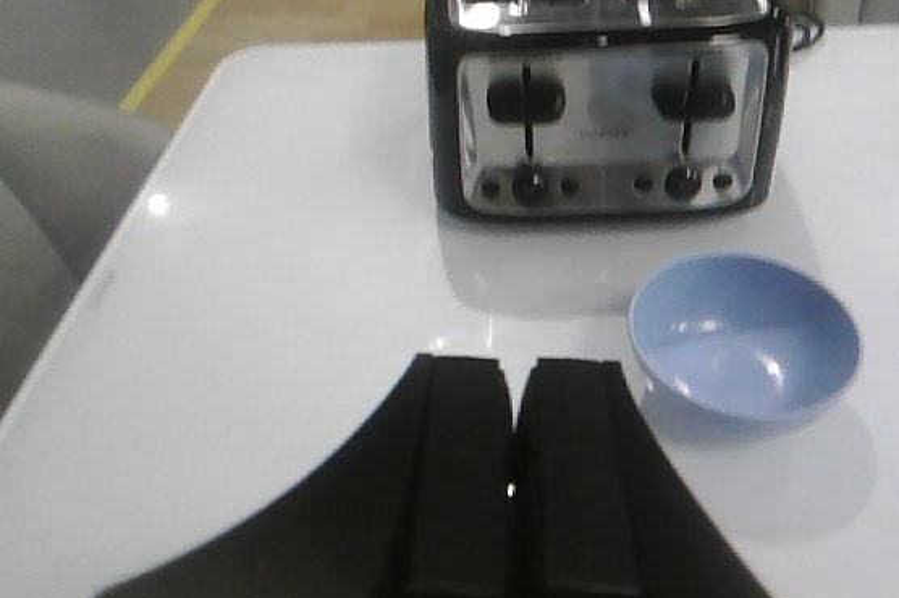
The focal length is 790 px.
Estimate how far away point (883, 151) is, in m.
0.691
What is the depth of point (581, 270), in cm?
59.4
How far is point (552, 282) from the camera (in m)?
0.587
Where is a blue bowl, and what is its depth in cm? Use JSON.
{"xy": [738, 335], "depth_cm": 52.7}
